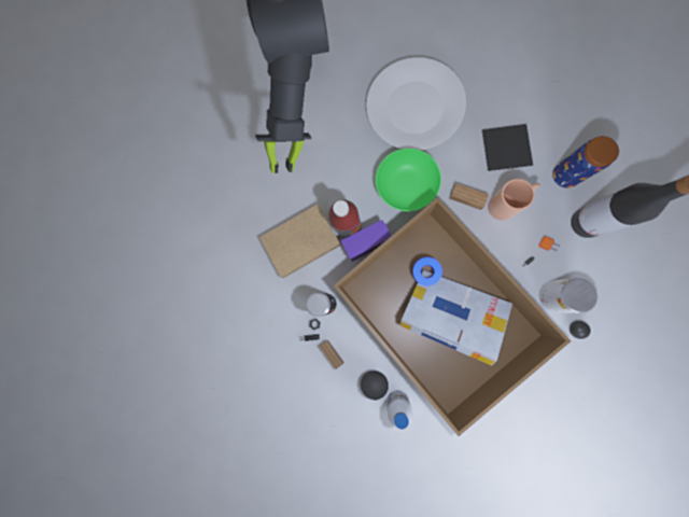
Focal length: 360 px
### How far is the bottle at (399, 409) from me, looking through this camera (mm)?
745 millimeters

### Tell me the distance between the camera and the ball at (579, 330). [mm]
804 millimeters

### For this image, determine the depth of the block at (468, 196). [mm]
871 millimeters

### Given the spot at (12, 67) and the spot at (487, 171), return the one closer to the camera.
the spot at (487, 171)

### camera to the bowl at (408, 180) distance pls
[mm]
919 millimeters

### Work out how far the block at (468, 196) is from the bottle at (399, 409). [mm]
514 millimeters

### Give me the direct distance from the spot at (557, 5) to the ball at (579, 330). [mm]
828 millimeters

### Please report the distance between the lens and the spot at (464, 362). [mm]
856 millimeters

